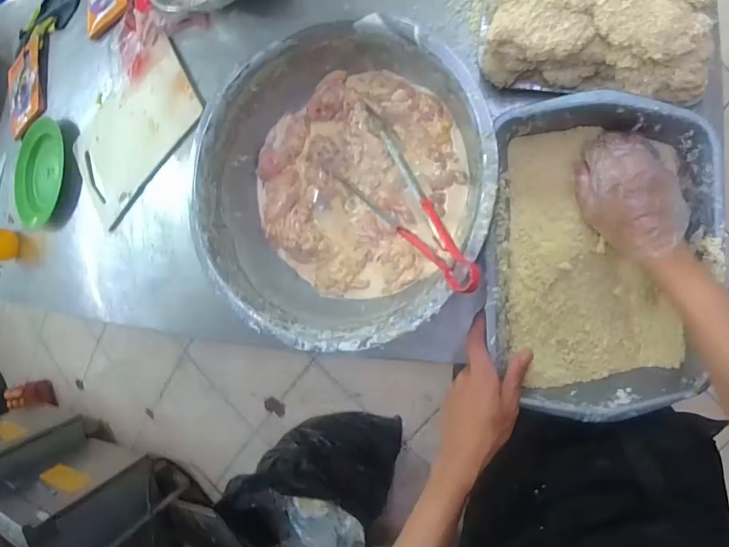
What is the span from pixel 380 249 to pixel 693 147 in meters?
0.40

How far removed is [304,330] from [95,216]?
0.54 metres

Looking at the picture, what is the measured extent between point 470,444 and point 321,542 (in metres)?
0.89

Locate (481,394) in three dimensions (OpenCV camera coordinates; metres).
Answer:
(0.115, 0.124, 0.475)

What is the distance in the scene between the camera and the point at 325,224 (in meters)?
0.65

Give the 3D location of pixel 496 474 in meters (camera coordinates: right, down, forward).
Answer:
(0.147, 0.246, 0.542)

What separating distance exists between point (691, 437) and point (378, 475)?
98.6 cm

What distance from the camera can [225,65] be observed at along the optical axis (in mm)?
706

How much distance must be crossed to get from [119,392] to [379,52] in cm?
185.1

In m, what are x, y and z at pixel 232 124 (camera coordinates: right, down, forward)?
(-0.180, -0.184, 0.597)

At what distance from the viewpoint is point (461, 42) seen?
0.58m

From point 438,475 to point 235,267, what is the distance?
33.7 cm

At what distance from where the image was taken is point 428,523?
42.4 centimetres

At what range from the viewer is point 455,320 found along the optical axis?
24.80 inches

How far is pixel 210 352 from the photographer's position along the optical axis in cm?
164.7

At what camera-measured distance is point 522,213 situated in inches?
20.27

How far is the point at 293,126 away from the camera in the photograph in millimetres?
639

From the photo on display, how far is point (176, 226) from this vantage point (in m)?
0.75
